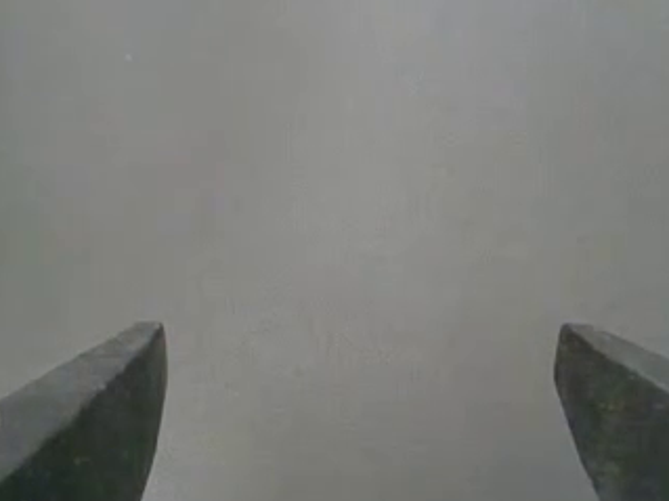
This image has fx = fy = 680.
Input: How far off is the surface at (160, 361) from whoever took this picture? In centimetres, please.
Output: 10.2
Input: Let me know the depth of the surface at (11, 70). In centimetres, please.
Output: 20.6
Input: How far into the scene is the surface at (254, 114), counting from the camera? In centimetres, please.
Output: 19.2
Input: Please determine whether the surface at (51, 3) is closer to the camera than the surface at (97, 476). Yes or no?
Output: no
Input: What distance separates the surface at (621, 378) from the camera? In centimetres, please.
Output: 9.0
